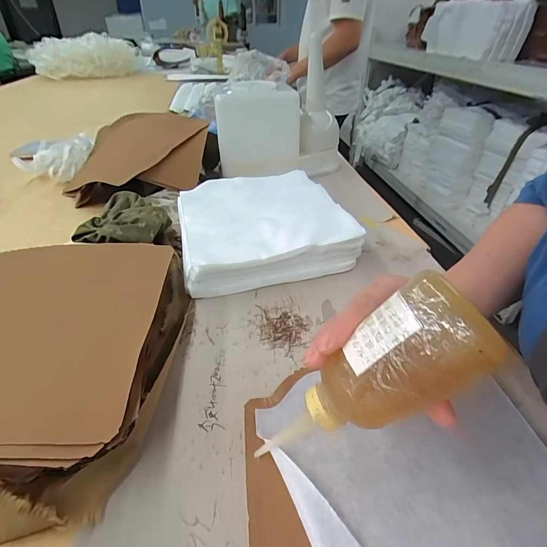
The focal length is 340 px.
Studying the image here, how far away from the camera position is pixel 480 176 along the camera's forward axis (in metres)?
1.715

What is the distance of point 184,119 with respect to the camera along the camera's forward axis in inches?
27.82

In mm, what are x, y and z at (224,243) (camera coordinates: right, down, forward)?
(-59, -36, 412)

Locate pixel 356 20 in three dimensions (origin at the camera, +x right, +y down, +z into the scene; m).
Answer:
(0.316, -0.961, 1.305)

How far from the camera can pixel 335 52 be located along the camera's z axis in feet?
4.246

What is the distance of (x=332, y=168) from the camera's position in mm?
729

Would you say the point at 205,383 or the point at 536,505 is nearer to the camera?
the point at 536,505

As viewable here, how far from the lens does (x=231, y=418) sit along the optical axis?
278mm

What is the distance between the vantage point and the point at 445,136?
1896 mm

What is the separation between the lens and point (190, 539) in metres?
0.213

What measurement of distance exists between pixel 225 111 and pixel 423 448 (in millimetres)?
587

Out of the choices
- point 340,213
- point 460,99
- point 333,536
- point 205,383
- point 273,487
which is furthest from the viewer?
point 460,99

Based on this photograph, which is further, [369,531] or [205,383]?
[205,383]

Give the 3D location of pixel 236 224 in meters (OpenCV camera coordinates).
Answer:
(-0.048, -0.063, 0.444)

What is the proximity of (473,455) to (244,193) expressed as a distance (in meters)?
0.414

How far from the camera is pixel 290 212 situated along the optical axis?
469mm

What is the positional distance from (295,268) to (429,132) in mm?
2033

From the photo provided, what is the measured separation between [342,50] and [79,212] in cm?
121.1

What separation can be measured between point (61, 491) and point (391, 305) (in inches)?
9.62

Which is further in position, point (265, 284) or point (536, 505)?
point (265, 284)

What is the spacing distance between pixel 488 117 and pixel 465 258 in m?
1.809

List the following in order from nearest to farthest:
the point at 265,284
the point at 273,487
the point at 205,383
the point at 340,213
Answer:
the point at 273,487 < the point at 205,383 < the point at 265,284 < the point at 340,213

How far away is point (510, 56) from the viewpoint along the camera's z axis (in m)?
1.556
